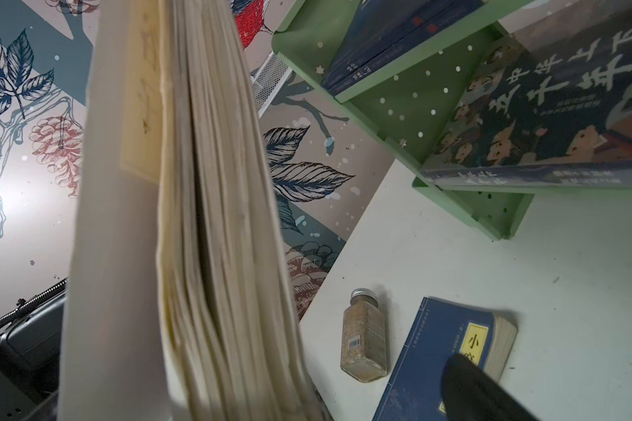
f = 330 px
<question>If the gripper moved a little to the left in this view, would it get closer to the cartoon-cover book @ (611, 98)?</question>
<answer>No.</answer>
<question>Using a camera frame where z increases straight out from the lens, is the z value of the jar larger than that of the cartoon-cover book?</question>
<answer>Yes.</answer>
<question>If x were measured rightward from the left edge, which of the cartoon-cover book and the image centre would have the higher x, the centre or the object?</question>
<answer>The object.</answer>
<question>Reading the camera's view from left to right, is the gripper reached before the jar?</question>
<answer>Yes.</answer>
